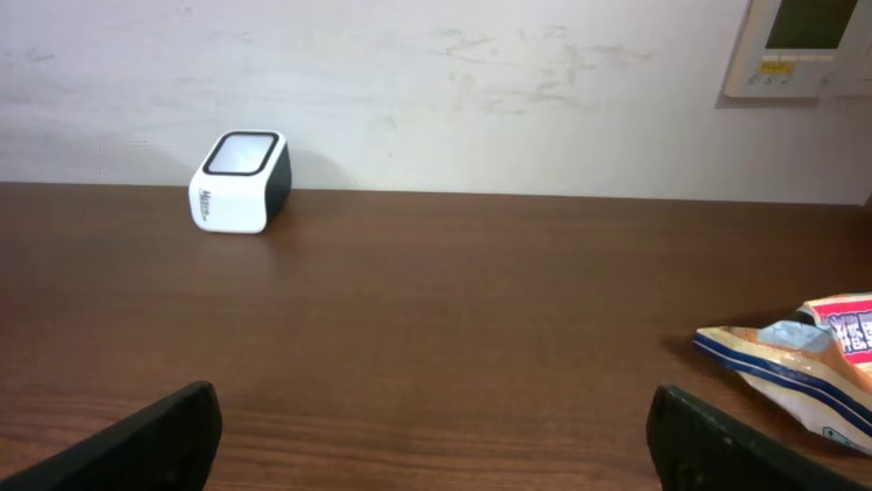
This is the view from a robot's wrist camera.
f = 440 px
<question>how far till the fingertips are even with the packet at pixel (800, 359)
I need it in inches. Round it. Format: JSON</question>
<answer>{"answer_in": 6}</answer>
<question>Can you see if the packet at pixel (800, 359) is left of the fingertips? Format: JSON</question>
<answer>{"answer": false}</answer>
